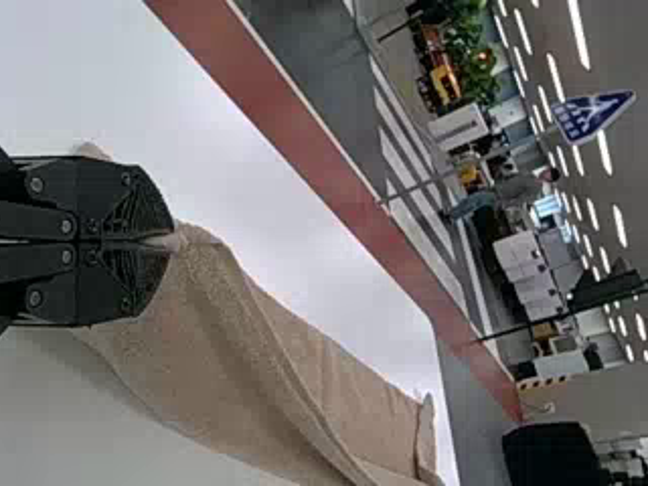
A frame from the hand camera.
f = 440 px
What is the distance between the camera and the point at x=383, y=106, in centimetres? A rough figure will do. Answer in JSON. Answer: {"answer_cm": 574}
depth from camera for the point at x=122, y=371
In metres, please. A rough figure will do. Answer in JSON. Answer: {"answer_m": 0.32}
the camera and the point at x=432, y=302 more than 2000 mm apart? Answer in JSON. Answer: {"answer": true}
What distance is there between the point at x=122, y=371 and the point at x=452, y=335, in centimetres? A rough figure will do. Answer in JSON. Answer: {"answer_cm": 461}
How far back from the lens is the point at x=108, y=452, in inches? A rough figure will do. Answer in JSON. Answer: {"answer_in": 12}
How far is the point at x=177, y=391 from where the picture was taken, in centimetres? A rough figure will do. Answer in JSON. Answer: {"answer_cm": 34}
